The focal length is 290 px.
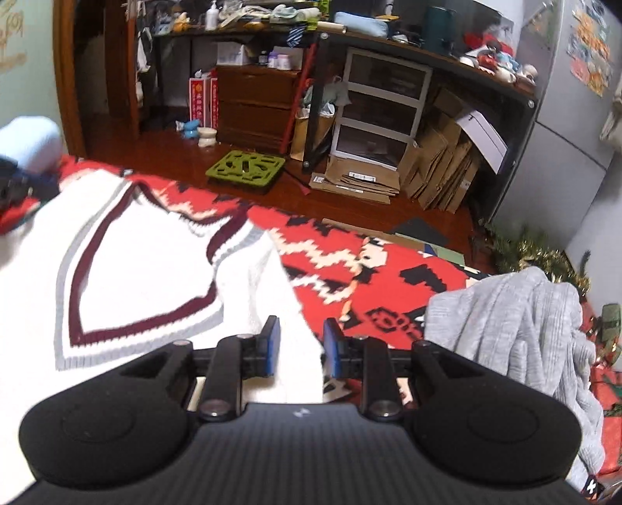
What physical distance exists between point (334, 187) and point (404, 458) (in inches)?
51.90

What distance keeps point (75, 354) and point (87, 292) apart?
0.165 ft

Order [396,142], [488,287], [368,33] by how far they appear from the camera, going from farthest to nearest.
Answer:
[396,142] → [368,33] → [488,287]

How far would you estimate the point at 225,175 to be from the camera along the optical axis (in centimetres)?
120.3

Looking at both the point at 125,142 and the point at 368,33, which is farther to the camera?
the point at 125,142

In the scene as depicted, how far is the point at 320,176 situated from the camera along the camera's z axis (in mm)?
1369

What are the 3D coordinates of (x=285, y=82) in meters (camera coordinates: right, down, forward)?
(-0.073, -0.847, 1.249)

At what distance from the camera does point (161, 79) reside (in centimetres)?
166.3

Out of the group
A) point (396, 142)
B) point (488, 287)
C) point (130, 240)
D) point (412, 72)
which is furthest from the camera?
point (396, 142)

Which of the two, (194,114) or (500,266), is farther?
(194,114)

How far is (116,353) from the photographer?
133 millimetres

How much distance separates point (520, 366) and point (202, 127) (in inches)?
71.18

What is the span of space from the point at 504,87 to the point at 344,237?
3.873 feet

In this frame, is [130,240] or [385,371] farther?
[130,240]

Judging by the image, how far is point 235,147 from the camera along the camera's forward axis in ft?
5.114

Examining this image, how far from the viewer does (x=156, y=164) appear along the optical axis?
1.367 meters

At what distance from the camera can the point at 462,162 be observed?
1107mm

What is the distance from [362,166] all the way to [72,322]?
4.726 feet

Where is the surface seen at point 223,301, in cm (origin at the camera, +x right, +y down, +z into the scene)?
(-4.6, 2.9, 16.9)

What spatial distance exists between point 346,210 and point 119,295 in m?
1.090

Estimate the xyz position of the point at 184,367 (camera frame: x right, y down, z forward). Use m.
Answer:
(-0.033, 0.032, 0.073)

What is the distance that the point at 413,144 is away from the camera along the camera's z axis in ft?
4.200

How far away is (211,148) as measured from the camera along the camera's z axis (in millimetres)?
1548
